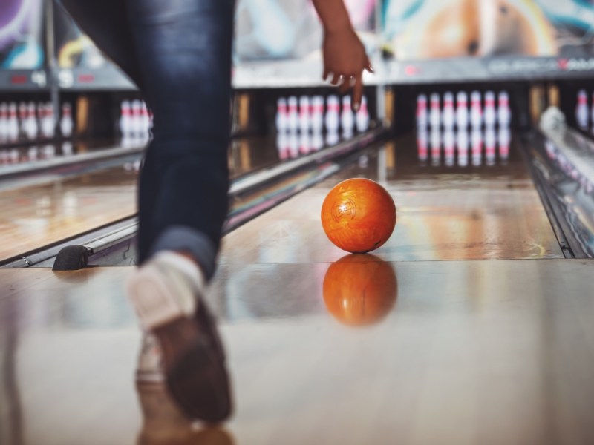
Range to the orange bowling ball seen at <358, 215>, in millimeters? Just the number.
4041
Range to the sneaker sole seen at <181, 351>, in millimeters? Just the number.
2599
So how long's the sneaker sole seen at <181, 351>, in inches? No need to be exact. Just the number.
12
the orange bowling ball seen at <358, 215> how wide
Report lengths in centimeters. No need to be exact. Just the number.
20
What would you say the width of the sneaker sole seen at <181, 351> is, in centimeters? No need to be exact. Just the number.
9
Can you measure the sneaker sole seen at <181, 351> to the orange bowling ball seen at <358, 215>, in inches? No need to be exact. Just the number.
59
